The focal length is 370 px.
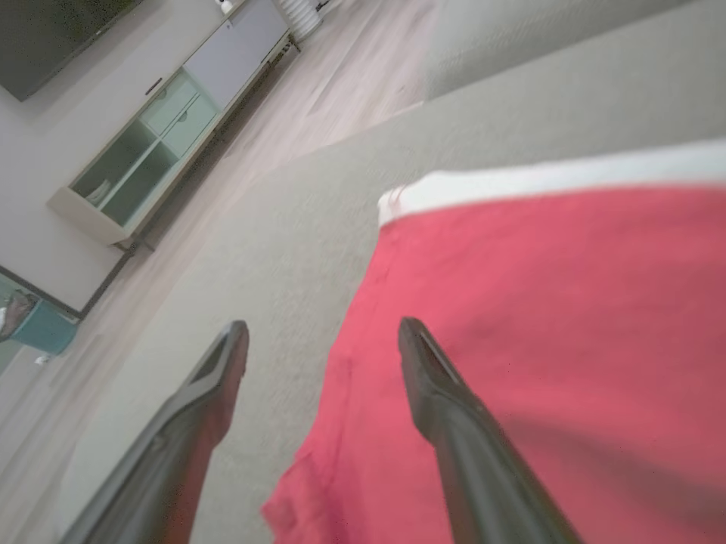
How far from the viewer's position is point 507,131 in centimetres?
24.0

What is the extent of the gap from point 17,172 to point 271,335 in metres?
2.333

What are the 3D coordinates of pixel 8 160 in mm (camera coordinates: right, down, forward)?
(-1791, -578, 1699)

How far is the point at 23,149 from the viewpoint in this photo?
1.744m

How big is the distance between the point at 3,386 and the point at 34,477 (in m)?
1.311

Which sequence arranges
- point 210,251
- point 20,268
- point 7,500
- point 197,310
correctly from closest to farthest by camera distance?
1. point 197,310
2. point 210,251
3. point 7,500
4. point 20,268

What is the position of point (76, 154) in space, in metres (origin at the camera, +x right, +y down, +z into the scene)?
(-1.574, -0.657, 1.917)

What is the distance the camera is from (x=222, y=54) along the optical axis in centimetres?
229.4

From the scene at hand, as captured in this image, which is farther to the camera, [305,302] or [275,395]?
[305,302]

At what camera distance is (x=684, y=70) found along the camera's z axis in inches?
7.69

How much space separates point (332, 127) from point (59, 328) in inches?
67.79

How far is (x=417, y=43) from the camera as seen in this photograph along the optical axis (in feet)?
5.130

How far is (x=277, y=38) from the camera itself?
270.1cm

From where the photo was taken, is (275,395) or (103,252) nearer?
(275,395)

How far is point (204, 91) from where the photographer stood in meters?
2.150

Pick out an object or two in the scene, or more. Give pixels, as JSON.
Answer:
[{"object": "garment", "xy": [589, 316]}]

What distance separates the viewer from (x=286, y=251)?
30.2 centimetres

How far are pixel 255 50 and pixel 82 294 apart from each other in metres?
1.921
